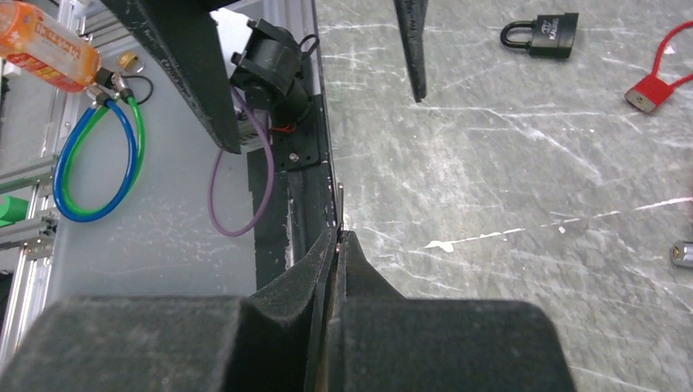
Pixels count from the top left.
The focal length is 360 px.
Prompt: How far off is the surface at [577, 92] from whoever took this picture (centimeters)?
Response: 43.6

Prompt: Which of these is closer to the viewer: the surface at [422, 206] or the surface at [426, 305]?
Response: surface at [426, 305]

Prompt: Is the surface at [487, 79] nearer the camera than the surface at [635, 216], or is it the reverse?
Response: surface at [635, 216]

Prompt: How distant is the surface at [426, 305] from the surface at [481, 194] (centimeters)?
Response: 42.4

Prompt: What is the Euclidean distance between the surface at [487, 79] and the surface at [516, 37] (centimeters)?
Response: 7.0

